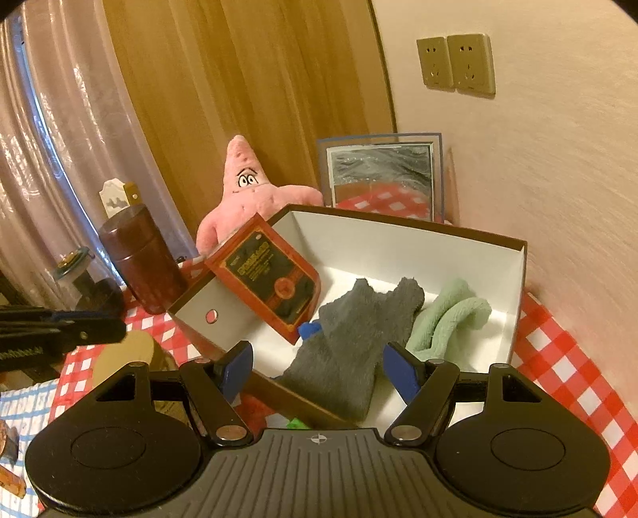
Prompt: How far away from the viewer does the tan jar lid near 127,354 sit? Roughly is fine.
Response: Depth: 26 centimetres.

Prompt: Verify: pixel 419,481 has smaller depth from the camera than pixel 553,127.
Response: Yes.

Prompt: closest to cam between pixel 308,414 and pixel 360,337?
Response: Going with pixel 308,414.

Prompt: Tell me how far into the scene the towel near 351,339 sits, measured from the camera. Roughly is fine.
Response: Its depth is about 33 centimetres.

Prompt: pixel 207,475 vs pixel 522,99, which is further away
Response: Pixel 522,99 is farther.

